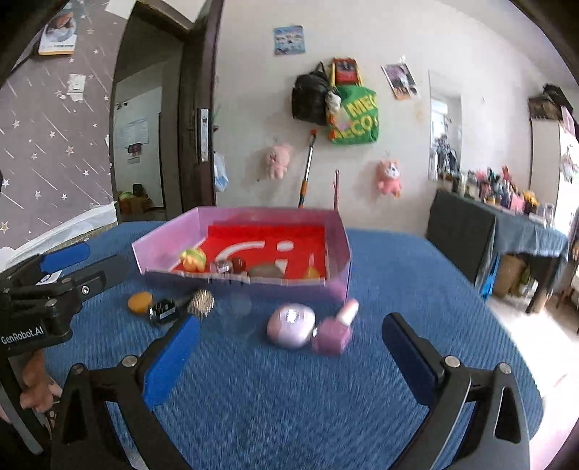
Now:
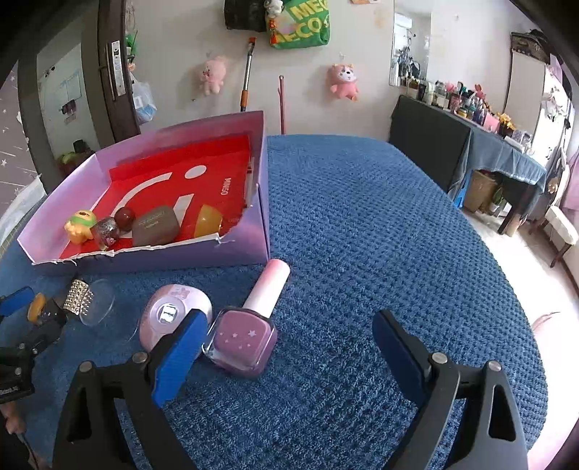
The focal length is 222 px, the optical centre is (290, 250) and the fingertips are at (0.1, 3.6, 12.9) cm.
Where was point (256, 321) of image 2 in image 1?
[343, 325]
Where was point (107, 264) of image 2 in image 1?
[234, 288]
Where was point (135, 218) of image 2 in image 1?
[246, 266]
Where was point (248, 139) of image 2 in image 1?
[324, 229]
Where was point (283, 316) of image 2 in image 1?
[354, 331]
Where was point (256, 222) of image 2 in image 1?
[345, 278]
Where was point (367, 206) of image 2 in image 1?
[403, 281]
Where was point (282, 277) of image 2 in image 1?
[355, 308]
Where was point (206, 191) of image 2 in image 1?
[297, 260]
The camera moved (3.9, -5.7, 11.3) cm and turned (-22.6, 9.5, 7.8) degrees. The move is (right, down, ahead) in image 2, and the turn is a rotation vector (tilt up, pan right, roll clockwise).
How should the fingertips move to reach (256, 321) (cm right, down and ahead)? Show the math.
Same point in image 1: (343, 325)
Lens distortion: small
Without the rotation = (343, 325) rotated by (22.6, -9.5, -7.8) degrees = (307, 229)
Disparity in y = 229 − 321 = -92 px
Pixels from centre = 229 − 250 = -21 px
Depth = (focal length × move down − pixels from centre × move ahead) ÷ disparity = (222 × (-5.7) − (-21) × 11.3) ÷ (-92) = (-1265.4 − (-237.3)) ÷ (-92) = -1028.1 ÷ (-92) = 11.2 cm
Right of the camera = (x − centre x) × depth ÷ focal length = (256 − 290) × 11.2 ÷ 222 = -1.7 cm
Down from the camera = (y − centre y) × depth ÷ focal length = (321 − 250) × 11.2 ÷ 222 = 3.6 cm
Offset = (right, down, depth) − fingertips = (-1.7, 3.6, 11.2) − (0.1, 3.6, 12.9) = (-1.8, 0.0, -1.7) cm
Between the fingers? yes
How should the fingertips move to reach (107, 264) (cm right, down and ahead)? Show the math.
Same point in image 1: (234, 288)
Lens distortion: too large to triangulate
Depth ≈ 14.1 cm
Right of the camera ≈ -15.5 cm
Down from the camera ≈ 1.2 cm
Offset = (right, down, depth) − fingertips = (-15.5, 1.2, 14.1) − (0.1, 3.6, 12.9) = (-15.6, -2.4, 1.2) cm
Between the fingers? no
